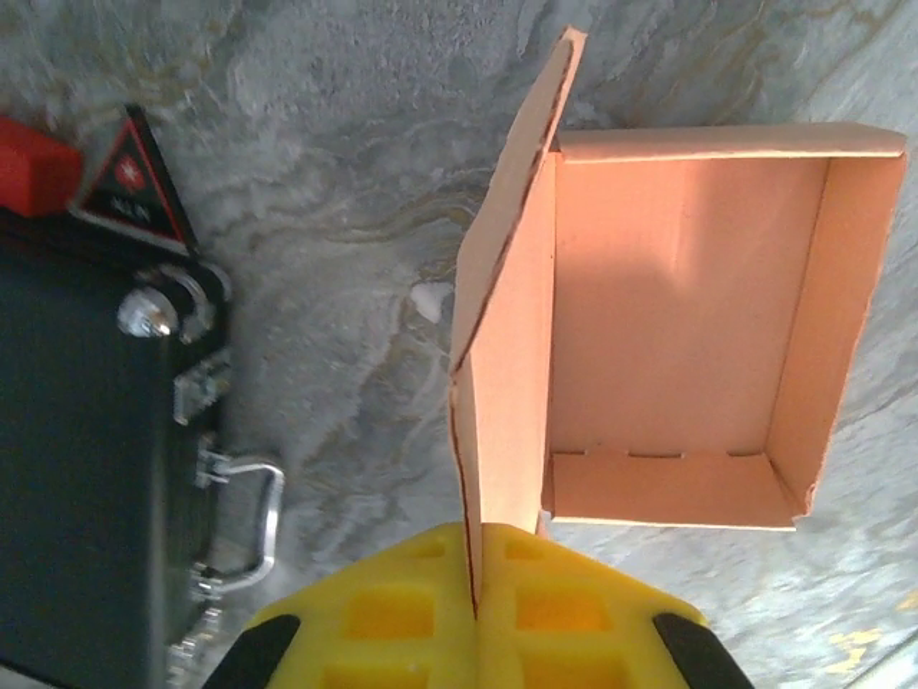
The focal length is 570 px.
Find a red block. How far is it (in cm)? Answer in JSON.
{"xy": [39, 168], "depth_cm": 25.5}
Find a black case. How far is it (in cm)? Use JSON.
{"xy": [106, 503], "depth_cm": 27.4}
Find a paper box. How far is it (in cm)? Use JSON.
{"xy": [664, 286], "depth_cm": 23.1}
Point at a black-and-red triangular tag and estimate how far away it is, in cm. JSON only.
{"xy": [132, 197], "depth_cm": 27.0}
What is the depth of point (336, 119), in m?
0.242
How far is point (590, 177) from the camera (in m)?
0.217
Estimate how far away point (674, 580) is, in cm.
29.9
